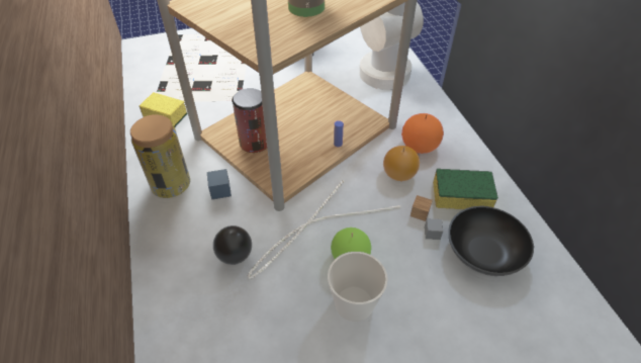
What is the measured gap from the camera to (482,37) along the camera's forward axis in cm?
148.7

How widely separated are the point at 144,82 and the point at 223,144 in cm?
33.2

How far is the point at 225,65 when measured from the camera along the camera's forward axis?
3.957ft

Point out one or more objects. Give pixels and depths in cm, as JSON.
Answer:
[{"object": "can", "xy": [250, 119], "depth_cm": 90.2}, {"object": "sponge", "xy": [164, 107], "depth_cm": 103.0}]

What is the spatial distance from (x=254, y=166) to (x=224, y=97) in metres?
0.257

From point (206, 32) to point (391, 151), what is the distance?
0.403m

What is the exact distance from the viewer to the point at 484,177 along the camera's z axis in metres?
0.897

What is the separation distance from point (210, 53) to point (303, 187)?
1.775 ft

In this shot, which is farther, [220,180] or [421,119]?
[421,119]

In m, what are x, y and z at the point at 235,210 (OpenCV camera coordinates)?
(-0.162, 0.055, 0.892)

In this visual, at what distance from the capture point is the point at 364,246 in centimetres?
77.4

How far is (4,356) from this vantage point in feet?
1.141

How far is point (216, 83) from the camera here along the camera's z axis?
1155 millimetres

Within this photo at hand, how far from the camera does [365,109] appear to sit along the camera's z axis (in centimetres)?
106.6

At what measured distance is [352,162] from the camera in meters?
0.977

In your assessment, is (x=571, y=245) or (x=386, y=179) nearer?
(x=386, y=179)

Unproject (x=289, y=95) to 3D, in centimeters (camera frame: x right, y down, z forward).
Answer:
(-7.2, -20.1, 110.0)

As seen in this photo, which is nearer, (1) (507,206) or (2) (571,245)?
(1) (507,206)
